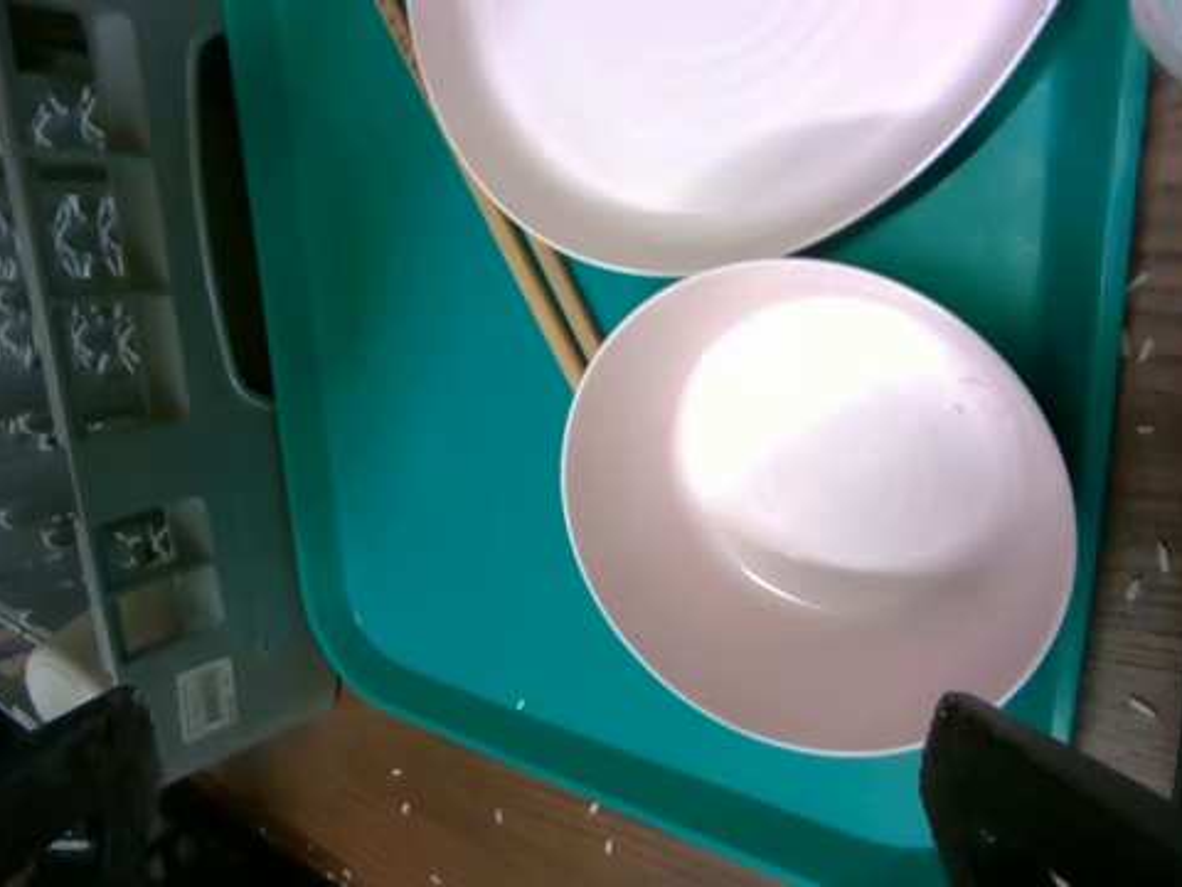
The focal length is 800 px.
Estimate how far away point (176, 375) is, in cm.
32.7
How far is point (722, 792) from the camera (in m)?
0.268
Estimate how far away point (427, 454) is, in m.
0.323
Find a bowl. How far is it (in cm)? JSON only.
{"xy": [816, 479], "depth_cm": 22.3}
